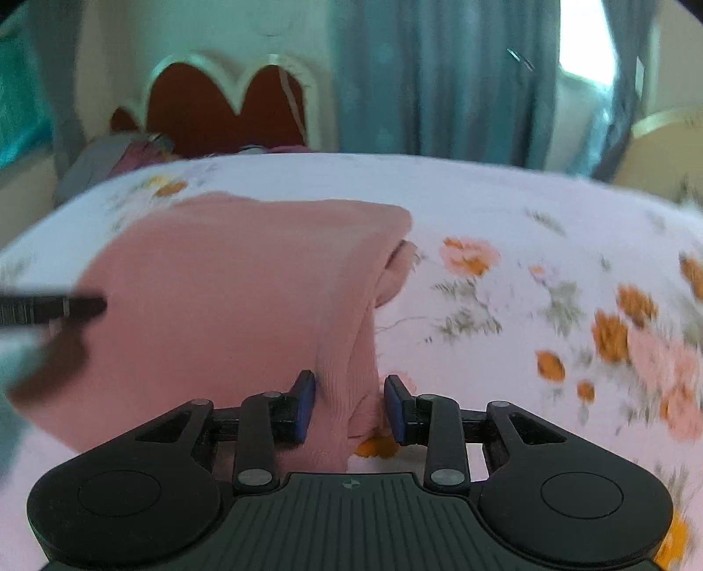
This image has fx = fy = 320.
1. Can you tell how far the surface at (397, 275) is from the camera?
The surface at (397, 275) sits about 22.6 centimetres away.
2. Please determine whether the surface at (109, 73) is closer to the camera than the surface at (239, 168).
nope
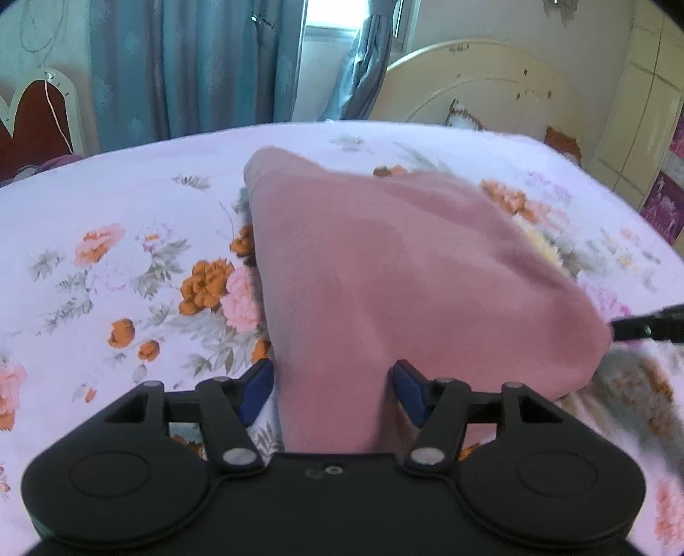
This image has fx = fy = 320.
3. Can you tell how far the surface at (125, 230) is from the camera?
The surface at (125, 230) sits about 25.1 centimetres away.
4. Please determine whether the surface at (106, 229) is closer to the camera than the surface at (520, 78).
yep
